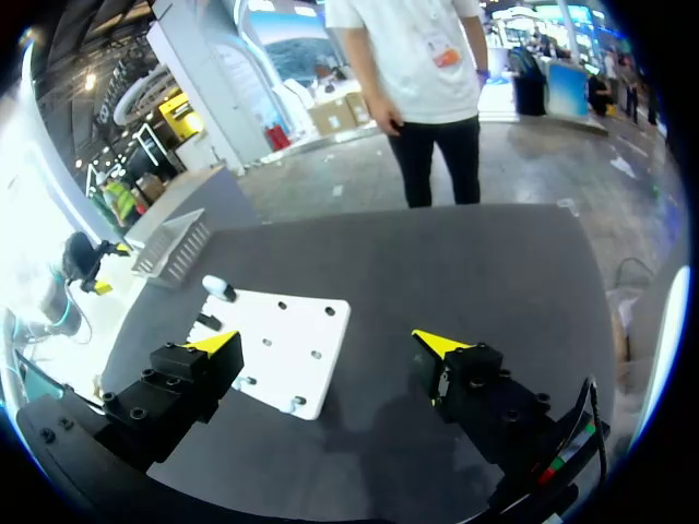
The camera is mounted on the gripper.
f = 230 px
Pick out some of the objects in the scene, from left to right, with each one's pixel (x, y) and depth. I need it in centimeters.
cardboard box: [150, 185], 312.9 cm
gray plastic basket: [166, 259], 46.7 cm
yellow sign: [185, 122], 370.7 cm
white pegboard: [291, 345], 28.5 cm
cardboard box: [335, 116], 262.0 cm
cardboard box: [355, 102], 242.7 cm

